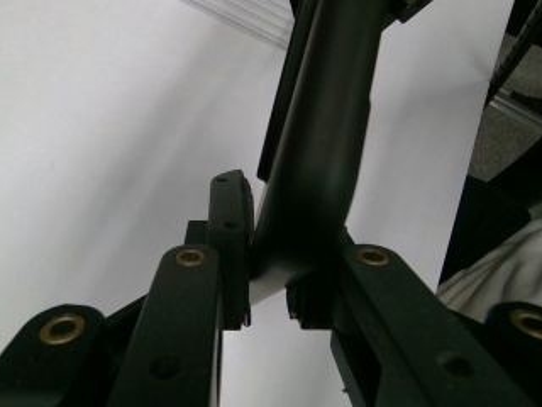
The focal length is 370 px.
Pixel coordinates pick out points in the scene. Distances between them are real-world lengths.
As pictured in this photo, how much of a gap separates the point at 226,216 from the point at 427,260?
21.3 cm

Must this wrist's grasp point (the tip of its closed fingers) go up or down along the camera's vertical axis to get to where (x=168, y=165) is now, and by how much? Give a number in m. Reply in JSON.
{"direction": "up", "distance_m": 0.027}

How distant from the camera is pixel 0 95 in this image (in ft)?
0.735

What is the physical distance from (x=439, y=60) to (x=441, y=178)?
11.2cm

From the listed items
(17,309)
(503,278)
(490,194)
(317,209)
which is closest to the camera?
(317,209)

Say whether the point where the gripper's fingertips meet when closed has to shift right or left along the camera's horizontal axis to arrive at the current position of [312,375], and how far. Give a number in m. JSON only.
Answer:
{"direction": "right", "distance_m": 0.025}

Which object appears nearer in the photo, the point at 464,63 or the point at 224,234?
the point at 224,234

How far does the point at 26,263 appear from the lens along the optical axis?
0.654 ft

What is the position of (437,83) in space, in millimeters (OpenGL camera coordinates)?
(138, 100, -320)

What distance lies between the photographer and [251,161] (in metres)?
0.255

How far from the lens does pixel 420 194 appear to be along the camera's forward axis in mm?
282

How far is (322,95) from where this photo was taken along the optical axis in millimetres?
68

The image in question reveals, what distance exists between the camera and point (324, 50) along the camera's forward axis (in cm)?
7.1

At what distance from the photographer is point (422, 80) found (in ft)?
1.040

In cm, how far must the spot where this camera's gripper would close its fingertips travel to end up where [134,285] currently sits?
13.6

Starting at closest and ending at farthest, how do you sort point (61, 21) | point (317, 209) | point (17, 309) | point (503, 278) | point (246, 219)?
point (317, 209)
point (246, 219)
point (17, 309)
point (61, 21)
point (503, 278)

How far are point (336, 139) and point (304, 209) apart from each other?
14 mm

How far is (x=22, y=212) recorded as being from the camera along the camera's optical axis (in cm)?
20.7

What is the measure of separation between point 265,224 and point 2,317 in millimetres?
194

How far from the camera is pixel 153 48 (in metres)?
0.262

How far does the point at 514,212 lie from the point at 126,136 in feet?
1.259

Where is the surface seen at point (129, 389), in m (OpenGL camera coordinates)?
(-0.019, -0.025, -0.047)

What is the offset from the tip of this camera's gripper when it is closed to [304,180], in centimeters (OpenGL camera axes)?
(0.6, 0.6, 4.5)

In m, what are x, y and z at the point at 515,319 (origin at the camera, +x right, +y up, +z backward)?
(0.043, -0.020, -0.068)

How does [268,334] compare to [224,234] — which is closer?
[224,234]

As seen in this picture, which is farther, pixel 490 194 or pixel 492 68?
pixel 490 194

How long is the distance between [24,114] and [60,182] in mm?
54
